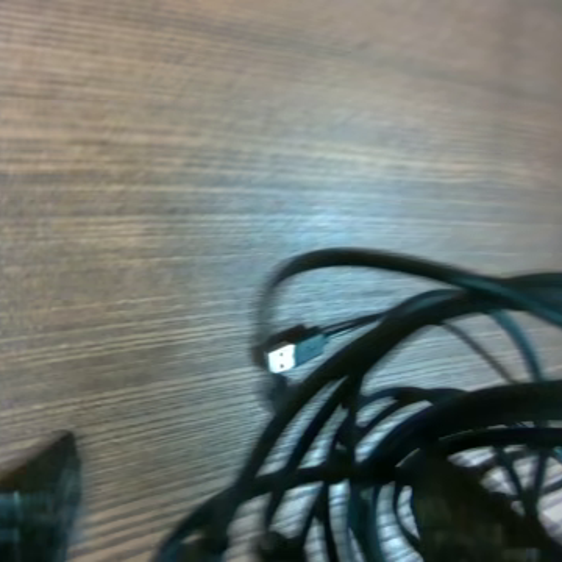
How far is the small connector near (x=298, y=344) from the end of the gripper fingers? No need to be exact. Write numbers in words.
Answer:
fourteen centimetres
